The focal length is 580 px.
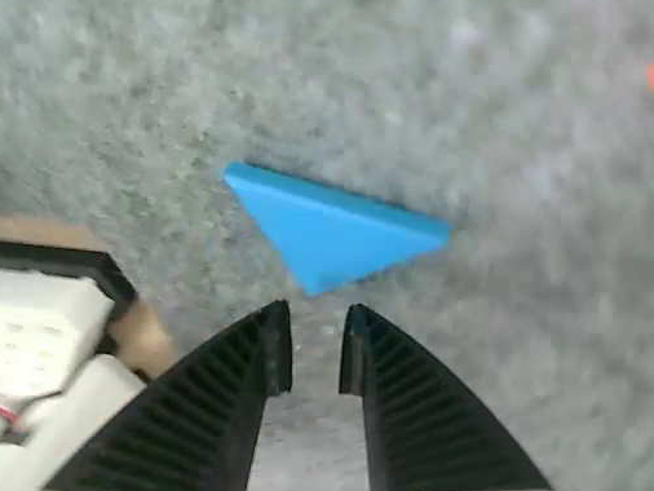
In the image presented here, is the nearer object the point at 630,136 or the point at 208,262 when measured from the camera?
the point at 630,136

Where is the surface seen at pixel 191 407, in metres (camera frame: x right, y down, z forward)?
(-0.022, 0.026, 0.095)

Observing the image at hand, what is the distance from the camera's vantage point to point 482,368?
5.77 inches

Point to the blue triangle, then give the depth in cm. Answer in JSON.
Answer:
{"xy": [336, 234], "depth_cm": 12.5}

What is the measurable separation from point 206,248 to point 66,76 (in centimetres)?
4.9

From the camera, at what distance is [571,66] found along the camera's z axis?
0.101m

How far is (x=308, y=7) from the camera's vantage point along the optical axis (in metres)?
0.105

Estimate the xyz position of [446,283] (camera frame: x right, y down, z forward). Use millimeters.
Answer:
(28, 9, 134)

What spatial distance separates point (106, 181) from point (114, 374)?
2.18 inches

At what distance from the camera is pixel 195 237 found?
0.142 meters

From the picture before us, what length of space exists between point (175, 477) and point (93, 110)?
0.270 ft

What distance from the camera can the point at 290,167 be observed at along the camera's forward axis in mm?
126

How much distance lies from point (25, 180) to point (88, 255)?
0.024 m

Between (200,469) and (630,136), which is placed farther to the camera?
(630,136)

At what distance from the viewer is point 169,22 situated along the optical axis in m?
0.112

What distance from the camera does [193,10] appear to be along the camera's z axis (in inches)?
4.34

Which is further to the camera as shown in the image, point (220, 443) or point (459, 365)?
point (459, 365)

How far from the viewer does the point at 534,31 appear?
0.099 m
